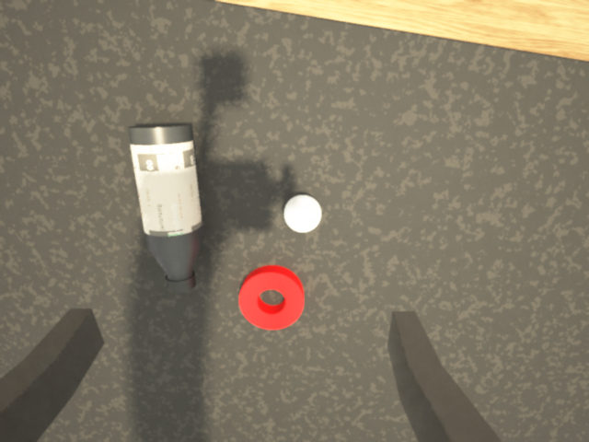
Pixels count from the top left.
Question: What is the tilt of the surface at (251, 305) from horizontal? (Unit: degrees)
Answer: 1

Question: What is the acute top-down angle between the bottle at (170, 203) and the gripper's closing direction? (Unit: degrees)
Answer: 89

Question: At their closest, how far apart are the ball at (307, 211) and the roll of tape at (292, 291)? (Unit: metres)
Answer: 0.054

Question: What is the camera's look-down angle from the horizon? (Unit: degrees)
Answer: 72

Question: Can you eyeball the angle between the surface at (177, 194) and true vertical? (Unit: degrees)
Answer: 55

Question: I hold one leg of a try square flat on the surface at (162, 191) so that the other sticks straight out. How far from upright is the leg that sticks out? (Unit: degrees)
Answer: 8

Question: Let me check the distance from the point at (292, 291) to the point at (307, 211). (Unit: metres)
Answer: 0.100

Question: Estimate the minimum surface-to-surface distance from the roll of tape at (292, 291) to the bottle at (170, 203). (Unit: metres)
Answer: 0.048

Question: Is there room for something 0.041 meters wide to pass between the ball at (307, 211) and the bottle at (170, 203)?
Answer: Yes

